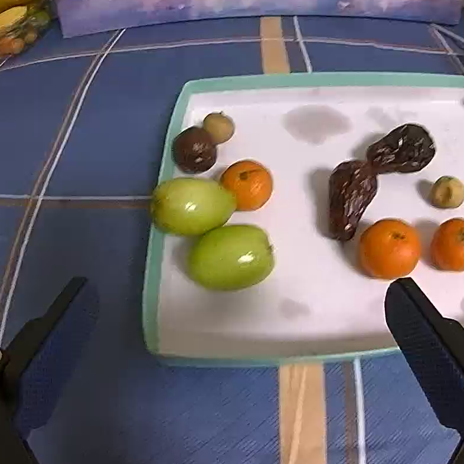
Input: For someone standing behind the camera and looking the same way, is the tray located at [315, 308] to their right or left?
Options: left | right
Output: right
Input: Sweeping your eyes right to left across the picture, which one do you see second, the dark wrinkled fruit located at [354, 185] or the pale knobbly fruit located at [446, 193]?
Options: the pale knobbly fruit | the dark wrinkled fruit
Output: the dark wrinkled fruit
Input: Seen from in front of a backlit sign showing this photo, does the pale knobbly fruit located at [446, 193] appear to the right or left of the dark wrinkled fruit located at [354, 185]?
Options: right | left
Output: right
